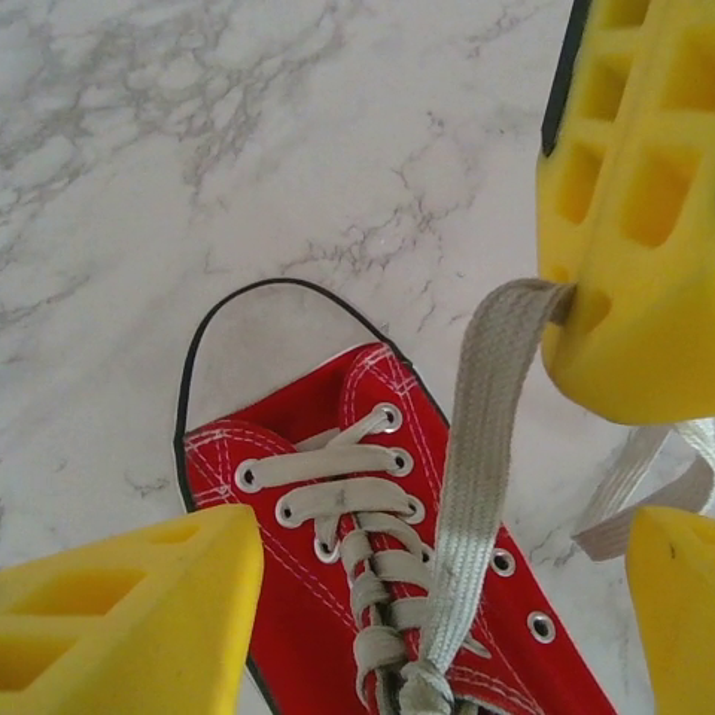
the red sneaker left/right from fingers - left 3 centimeters
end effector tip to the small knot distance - 4 centimeters
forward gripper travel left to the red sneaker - 6 centimeters
